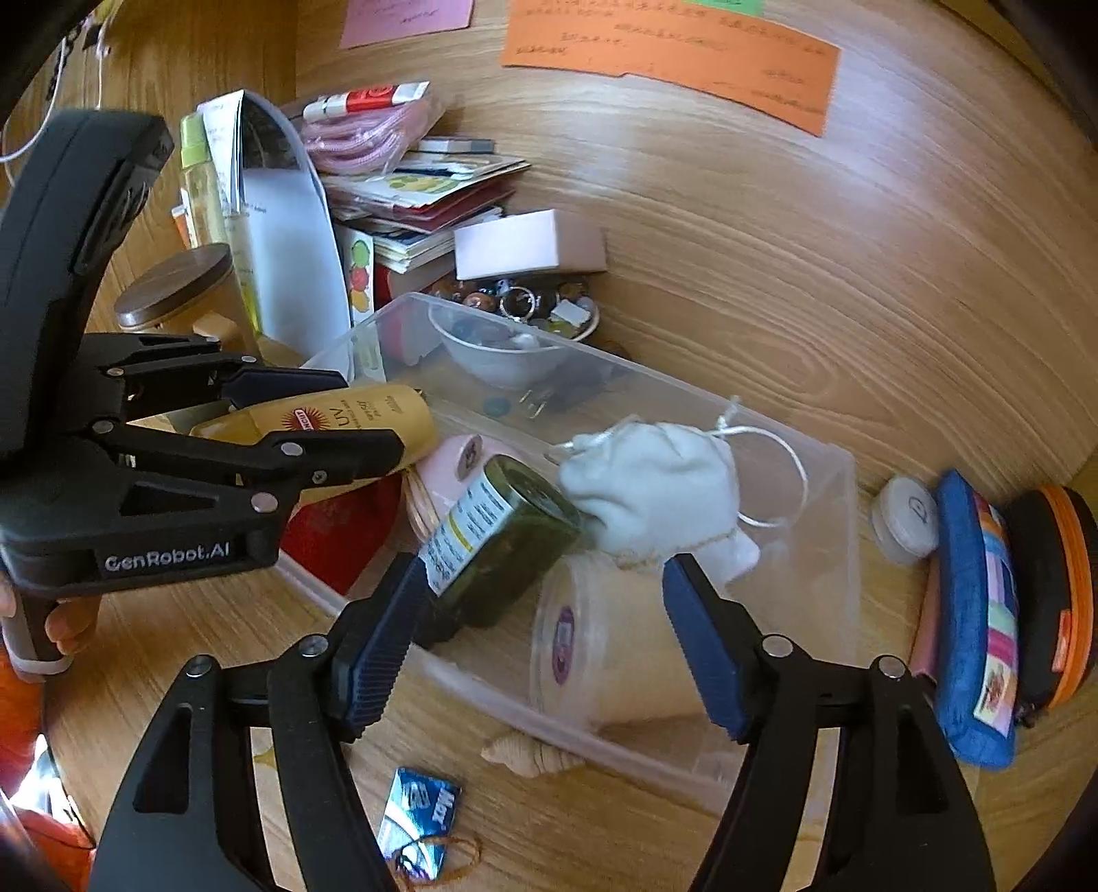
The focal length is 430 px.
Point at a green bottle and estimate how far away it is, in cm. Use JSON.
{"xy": [501, 543], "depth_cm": 13.0}
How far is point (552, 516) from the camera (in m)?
0.133
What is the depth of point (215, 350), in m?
0.141
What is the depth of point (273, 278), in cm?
26.0
